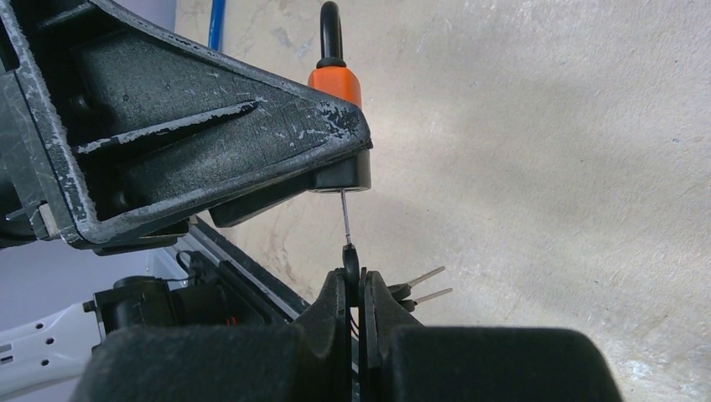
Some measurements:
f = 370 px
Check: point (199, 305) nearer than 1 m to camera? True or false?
True
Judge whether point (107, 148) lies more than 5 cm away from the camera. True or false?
True
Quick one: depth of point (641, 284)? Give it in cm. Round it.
19 cm
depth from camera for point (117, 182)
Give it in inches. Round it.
4 in
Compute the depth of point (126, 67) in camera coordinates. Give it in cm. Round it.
11 cm
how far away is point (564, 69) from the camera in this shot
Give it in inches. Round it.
8 in
